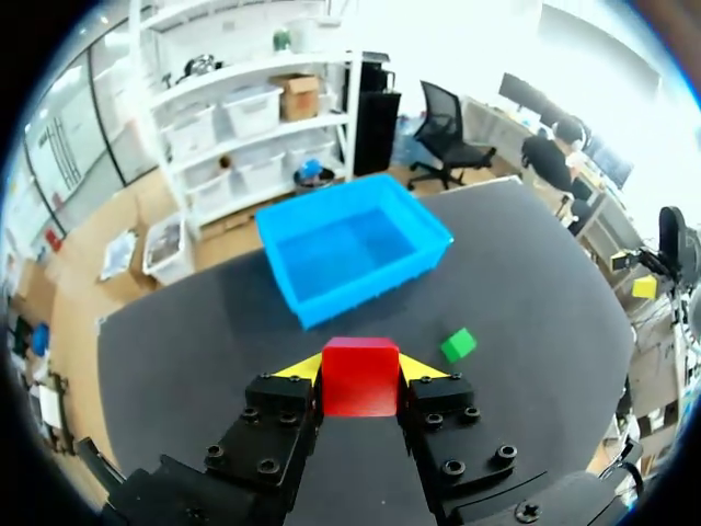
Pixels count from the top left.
A string stretched from the spot at 211,144 to the spot at 410,180 would measure 1419 mm.
Of the spot at 353,115 and the spot at 357,396, the lower depth value goes to the spot at 357,396.
The camera sees the spot at 468,243 at a depth of 399 mm.
